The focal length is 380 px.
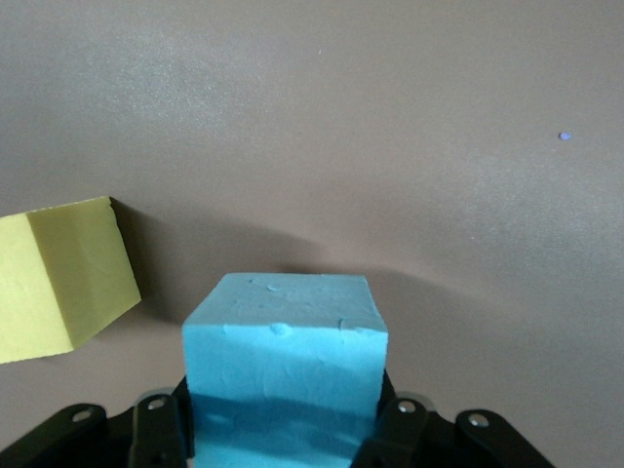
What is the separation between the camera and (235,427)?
0.118 metres

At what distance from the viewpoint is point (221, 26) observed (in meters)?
0.189

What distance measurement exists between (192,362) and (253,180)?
4.49 inches

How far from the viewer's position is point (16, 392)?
244 millimetres

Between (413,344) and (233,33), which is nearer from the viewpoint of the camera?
(233,33)

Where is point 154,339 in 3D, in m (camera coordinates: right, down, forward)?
(-0.098, 0.062, 0.230)

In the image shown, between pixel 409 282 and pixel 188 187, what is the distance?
134 millimetres

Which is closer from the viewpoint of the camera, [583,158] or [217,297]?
[217,297]

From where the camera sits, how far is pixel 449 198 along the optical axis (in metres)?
0.201

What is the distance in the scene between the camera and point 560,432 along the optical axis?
227mm

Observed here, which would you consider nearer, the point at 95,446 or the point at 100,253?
the point at 95,446

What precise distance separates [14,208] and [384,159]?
21.3 cm

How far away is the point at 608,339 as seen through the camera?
0.696 ft

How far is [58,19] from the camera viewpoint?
0.193m

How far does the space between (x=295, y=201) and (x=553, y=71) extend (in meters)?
0.144

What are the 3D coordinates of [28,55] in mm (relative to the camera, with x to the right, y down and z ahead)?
(-151, -97, 198)

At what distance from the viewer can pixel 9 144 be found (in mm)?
209
